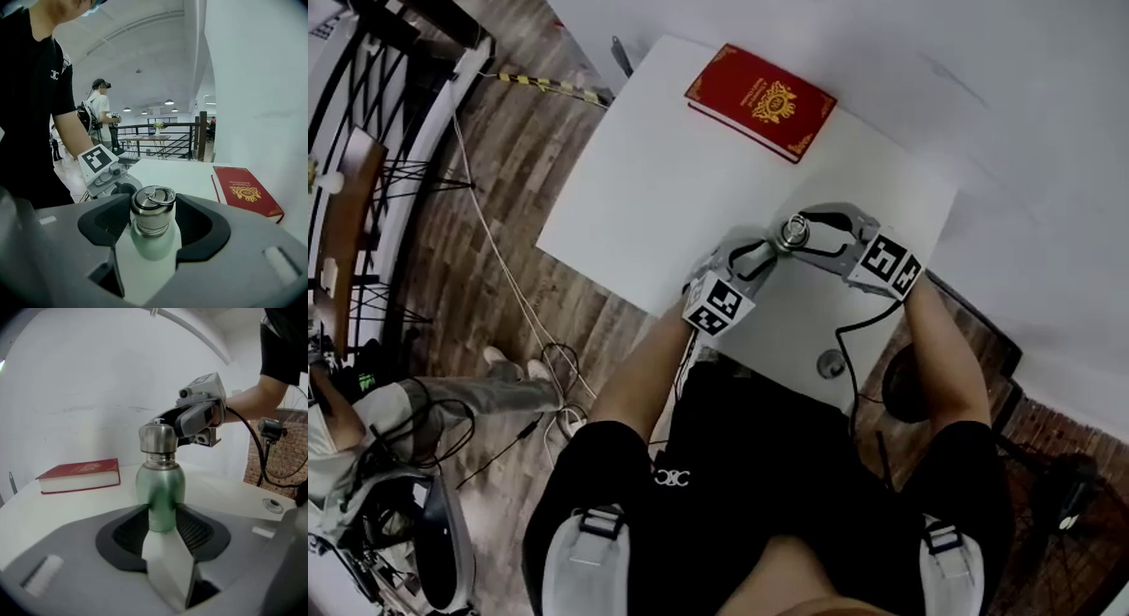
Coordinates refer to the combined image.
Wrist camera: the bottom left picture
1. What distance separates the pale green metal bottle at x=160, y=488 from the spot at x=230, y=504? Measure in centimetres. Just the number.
18.4
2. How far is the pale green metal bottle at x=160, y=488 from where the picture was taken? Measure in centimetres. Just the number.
11.2
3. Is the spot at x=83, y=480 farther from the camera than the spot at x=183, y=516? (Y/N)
Y
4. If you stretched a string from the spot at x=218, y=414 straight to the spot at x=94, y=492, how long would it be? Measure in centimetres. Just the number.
35.4
